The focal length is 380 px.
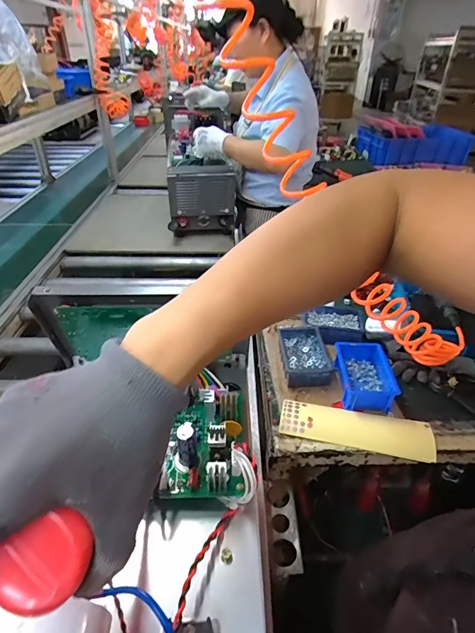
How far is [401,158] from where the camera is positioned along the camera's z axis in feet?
8.055

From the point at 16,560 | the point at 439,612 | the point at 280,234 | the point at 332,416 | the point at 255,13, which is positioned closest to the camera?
the point at 16,560

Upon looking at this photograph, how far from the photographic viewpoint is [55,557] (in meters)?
0.167

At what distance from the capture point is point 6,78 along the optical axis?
1085 mm

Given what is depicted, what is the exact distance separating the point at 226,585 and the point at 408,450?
47.0 cm

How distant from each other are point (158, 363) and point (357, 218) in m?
0.154

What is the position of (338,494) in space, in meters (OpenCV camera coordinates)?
(0.268, 0.472, 0.996)

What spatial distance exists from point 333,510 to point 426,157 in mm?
2329

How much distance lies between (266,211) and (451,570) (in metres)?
1.149

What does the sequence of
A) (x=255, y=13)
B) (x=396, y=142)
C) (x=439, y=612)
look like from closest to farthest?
1. (x=439, y=612)
2. (x=255, y=13)
3. (x=396, y=142)

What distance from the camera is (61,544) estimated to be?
16.9 cm

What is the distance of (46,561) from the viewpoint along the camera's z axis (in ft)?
0.547

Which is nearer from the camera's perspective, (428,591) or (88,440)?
(88,440)

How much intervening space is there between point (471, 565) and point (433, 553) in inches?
2.47

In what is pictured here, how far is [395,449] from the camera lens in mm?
655

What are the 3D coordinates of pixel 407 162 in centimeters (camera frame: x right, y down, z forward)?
(112.9, -101.9, 248.7)

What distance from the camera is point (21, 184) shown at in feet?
6.467

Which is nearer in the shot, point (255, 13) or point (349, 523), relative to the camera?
point (349, 523)

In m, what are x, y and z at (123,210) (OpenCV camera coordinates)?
(-0.504, -0.467, 1.654)

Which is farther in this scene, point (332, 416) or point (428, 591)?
point (332, 416)

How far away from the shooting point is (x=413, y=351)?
2.326ft

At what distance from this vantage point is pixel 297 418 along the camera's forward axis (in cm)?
69.5

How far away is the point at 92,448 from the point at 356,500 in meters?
1.003
